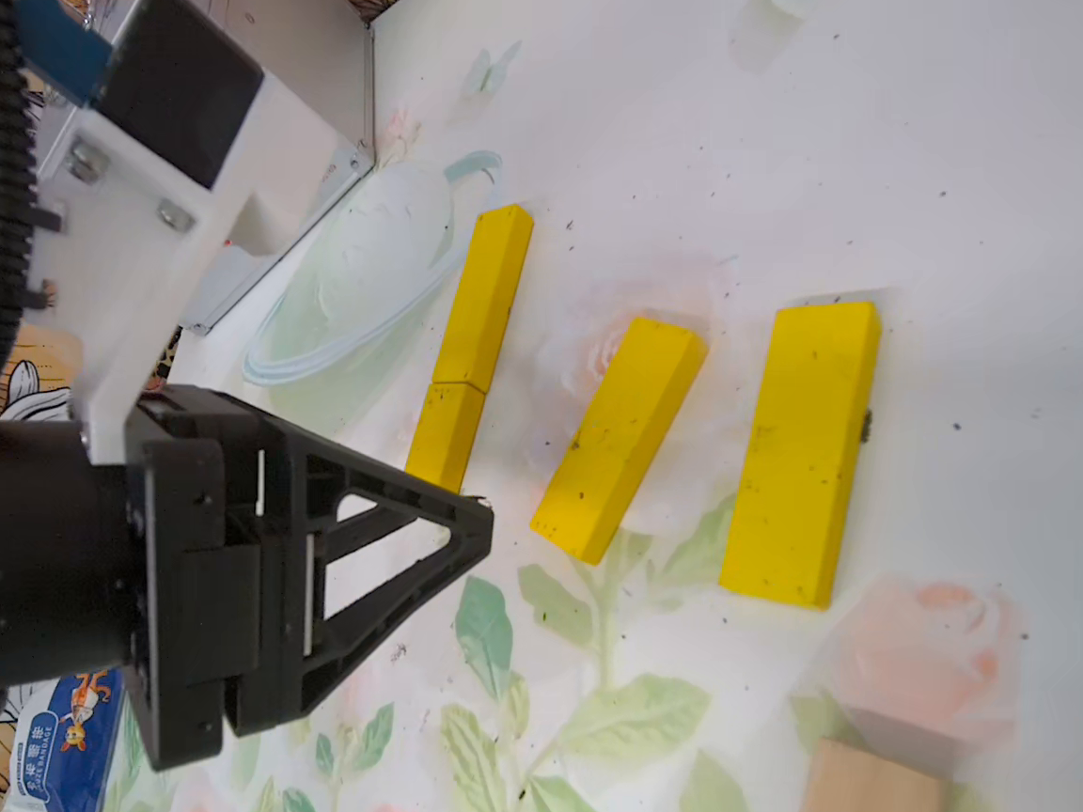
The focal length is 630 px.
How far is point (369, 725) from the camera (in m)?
0.314
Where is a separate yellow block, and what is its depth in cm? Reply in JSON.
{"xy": [505, 227], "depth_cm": 32.9}
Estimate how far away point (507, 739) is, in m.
0.260
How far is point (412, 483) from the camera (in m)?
0.179
